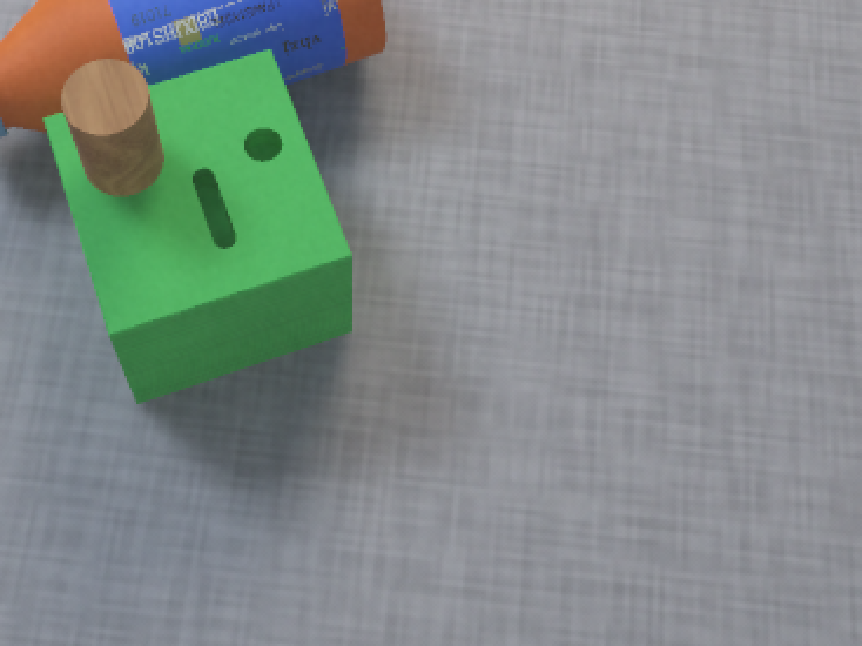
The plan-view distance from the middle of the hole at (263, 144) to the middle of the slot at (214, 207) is 26 millimetres.
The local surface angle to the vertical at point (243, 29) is 46°.
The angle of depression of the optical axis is 69°.
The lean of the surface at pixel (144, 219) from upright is 90°.
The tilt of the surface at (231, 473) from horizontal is 0°.
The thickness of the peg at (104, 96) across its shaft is 25 millimetres.
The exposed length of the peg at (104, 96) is 39 millimetres.
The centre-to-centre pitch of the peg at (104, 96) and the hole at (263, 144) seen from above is 43 millimetres.
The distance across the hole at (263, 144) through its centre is 12 millimetres.
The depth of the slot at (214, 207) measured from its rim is 12 millimetres.
